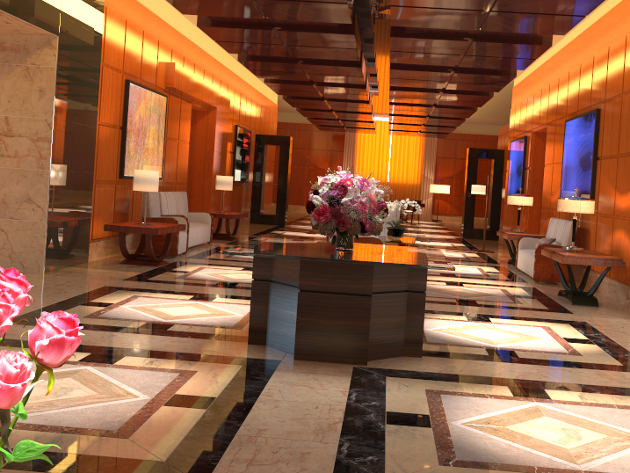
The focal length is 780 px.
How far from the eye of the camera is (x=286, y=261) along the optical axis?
577 cm

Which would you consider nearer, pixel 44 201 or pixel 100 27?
pixel 44 201

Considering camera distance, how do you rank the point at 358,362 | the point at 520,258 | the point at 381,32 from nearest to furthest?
the point at 358,362, the point at 520,258, the point at 381,32

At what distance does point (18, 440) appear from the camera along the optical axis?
11.9 ft

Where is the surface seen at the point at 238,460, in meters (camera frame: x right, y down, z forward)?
(-0.34, 0.99, 3.54)

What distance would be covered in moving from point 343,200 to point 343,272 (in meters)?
0.65

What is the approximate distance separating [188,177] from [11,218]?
7.88m

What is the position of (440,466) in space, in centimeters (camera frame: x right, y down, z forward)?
(58, 105, 360)

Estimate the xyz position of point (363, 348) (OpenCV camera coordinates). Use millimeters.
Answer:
(340, 782, 5493)

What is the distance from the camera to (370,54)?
17036 millimetres

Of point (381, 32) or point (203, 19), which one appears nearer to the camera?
point (203, 19)

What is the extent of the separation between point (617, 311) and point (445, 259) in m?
4.08

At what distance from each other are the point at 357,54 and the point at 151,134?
360cm

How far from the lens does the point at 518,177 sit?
56.6 ft

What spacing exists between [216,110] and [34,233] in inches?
322

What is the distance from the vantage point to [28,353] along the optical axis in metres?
0.95

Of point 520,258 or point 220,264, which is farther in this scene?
point 520,258

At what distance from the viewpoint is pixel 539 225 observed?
1633cm

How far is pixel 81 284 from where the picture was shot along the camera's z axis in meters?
8.50

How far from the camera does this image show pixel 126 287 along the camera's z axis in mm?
8513

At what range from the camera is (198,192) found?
16.9m

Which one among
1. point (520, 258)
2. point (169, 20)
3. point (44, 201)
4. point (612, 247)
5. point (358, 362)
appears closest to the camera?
point (358, 362)

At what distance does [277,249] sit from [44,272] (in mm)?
4433
